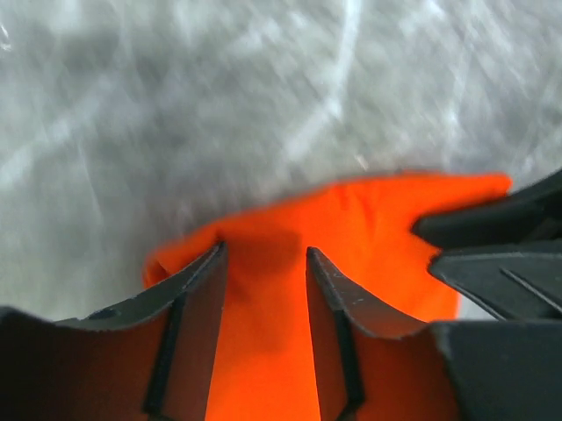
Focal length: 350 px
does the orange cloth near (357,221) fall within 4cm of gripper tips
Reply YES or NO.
NO
